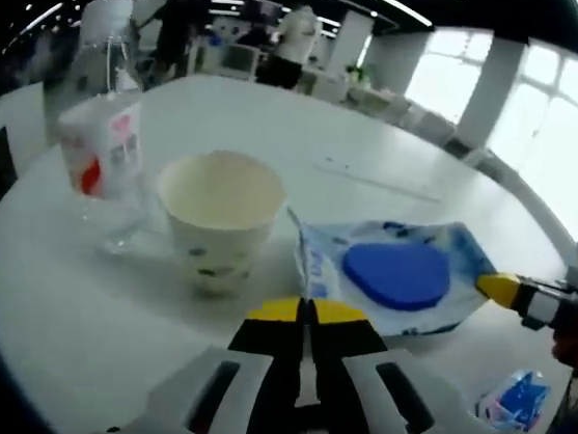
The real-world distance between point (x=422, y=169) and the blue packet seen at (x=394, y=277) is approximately 47.5 centimeters.
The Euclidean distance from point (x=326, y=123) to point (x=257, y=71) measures 204.7 centimeters.
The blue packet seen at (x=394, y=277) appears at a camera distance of 15.5 centimeters.
